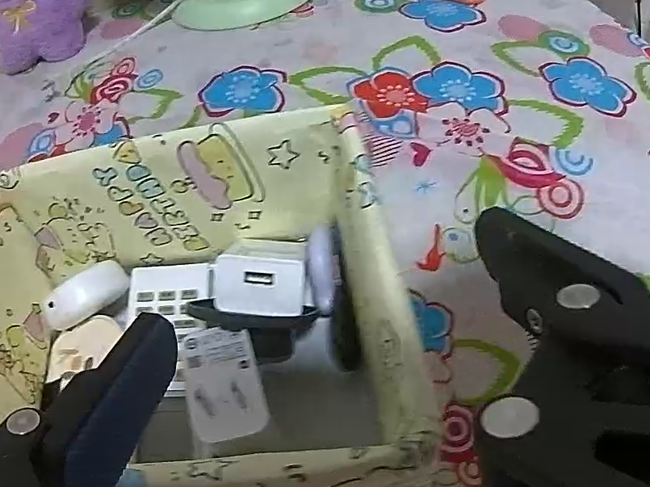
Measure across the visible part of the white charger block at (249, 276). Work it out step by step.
Real span ≈ 4.1 cm
Endpoints: (212, 276), (306, 278)
Span in pixels = √((306 - 212)² + (278 - 276)²) = 94 px
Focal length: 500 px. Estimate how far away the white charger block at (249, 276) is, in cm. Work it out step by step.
Depth = focal length × real span / span in pixels = 500 × 4.1 / 94 = 21.8 cm
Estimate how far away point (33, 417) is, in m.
0.065
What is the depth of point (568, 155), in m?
0.324
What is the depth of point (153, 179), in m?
0.217
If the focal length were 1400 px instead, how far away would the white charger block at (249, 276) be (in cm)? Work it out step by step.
Depth = focal length × real span / span in pixels = 1400 × 4.1 / 94 = 61.1 cm
